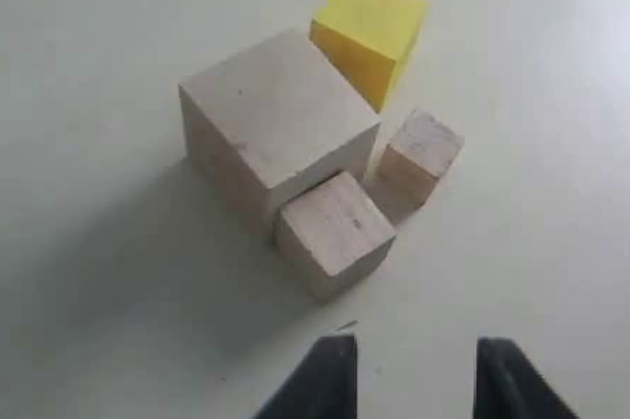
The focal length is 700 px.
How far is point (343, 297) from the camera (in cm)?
43.2
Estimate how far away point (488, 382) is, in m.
0.103
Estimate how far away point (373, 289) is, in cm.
43.9
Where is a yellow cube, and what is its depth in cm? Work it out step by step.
Pixel: (370, 20)
Edge pixels: (322, 9), (407, 57)
Apparent size = √((407 − 322)² + (57 − 9)²) = 98 px
Physical size ≈ 6.2 cm
Depth = focal length × physical size ÷ apparent size = 700 × 6.2 ÷ 98 = 44.3 cm
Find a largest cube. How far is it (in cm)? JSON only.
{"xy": [275, 121], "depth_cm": 38.4}
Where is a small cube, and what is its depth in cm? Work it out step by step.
Pixel: (336, 237)
Edge pixels: (301, 194), (364, 275)
Apparent size = √((364 − 301)² + (275 − 194)²) = 103 px
Physical size ≈ 6.4 cm
Depth = focal length × physical size ÷ apparent size = 700 × 6.4 ÷ 103 = 43.5 cm
